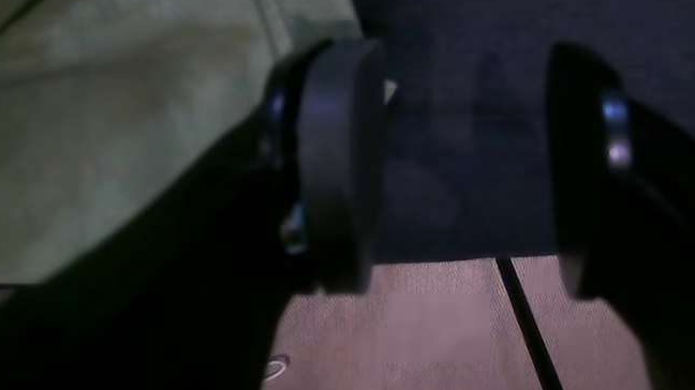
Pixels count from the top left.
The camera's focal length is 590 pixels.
**Question:** What's the camera's distance to the T-shirt near (38, 13)? Answer in a sentence.
**Answer:** Relative to the camera, the T-shirt near (38, 13) sits at a depth of 15.3 cm.

**Question:** Which of the spot at (45, 90) or the spot at (334, 131) is the shorter distance from the camera? Answer in a sentence.
**Answer:** Depth-wise, of the spot at (45, 90) and the spot at (334, 131), the nearer is the spot at (334, 131).

**Question:** Could you check if the spot at (27, 253) is closer to the camera than 40 cm? Answer yes or no.
**Answer:** Yes.

**Question:** How far is the spot at (348, 199) from where the picture was taken? Answer in a sentence.
**Answer:** As far as I can tell, the spot at (348, 199) is 8.7 cm from the camera.

**Question:** Taking 150 cm as the threshold, is the spot at (544, 305) beyond it from the camera? Answer yes or no.
**Answer:** No.

**Question:** What's the distance from my viewpoint to the spot at (470, 114)? Answer in a sentence.
**Answer:** The range from the camera to the spot at (470, 114) is 17.3 cm.

